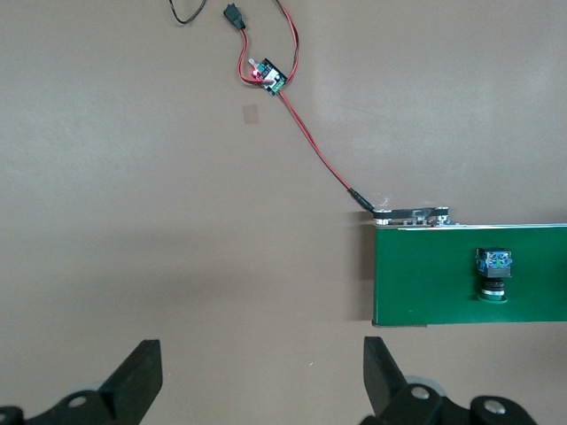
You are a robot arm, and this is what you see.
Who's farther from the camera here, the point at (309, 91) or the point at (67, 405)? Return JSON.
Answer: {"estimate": "point at (309, 91)"}
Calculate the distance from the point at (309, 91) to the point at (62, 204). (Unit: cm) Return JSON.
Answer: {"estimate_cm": 44.7}
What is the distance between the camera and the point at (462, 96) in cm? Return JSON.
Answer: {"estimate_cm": 54.0}
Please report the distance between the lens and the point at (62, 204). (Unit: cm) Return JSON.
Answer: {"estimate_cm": 56.7}
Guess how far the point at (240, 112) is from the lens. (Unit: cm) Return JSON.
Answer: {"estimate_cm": 54.7}
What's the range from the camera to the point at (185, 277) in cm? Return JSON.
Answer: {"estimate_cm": 58.3}
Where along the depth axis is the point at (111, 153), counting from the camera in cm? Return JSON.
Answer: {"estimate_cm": 55.6}
